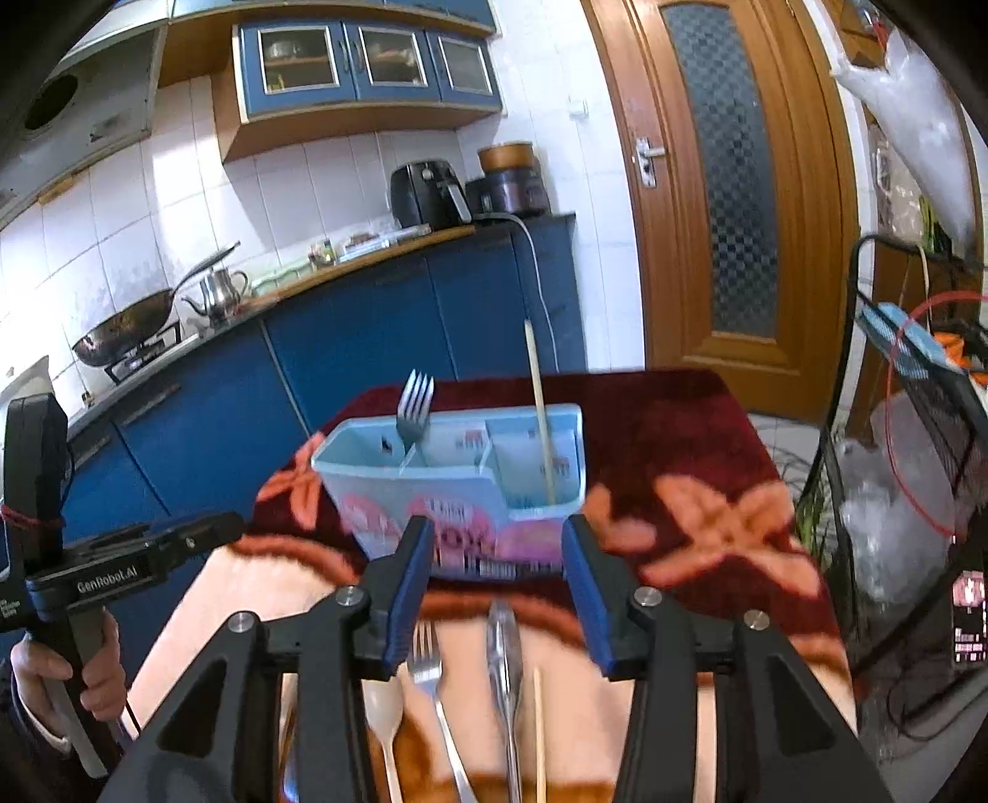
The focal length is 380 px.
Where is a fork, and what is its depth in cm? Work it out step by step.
Location: (417, 397)
Endpoints: (404, 445), (422, 372)
Size in the image = sqrt((422 - 404)^2 + (445 - 372)^2) = 75 px
Actual size: about 5.8 cm
Depth = focal length * actual size / size in the image = 380 * 5.8 / 75 = 29.4 cm
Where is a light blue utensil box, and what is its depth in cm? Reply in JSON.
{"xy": [475, 475], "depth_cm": 21.2}
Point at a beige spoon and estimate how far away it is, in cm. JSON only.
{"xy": [382, 698], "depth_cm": 18.8}
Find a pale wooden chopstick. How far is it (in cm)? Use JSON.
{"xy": [543, 419], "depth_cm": 25.2}
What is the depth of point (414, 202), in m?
1.07
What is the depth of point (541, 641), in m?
0.22
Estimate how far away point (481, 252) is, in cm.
106.9
